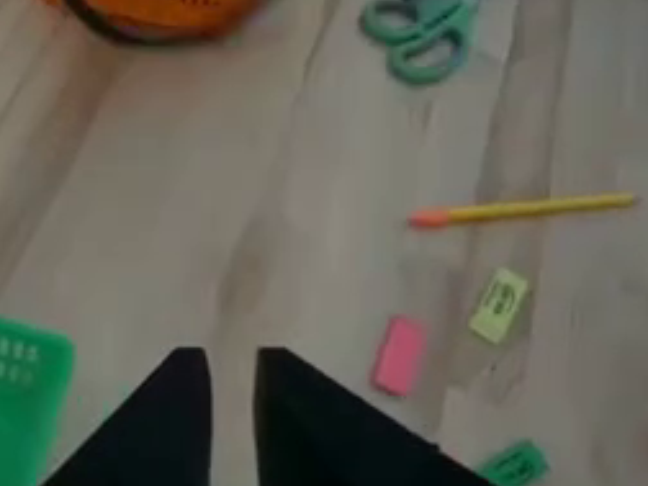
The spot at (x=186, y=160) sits 0.508 meters from the camera.
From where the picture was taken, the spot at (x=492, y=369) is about 0.519 meters away.
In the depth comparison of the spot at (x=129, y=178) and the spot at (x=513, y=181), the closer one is the spot at (x=129, y=178).
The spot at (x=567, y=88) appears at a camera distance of 0.660 meters.
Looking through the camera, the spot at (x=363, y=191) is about 0.547 meters away.
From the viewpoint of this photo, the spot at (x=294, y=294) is 0.492 meters away.
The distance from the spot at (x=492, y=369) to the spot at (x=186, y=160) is 0.221 meters.
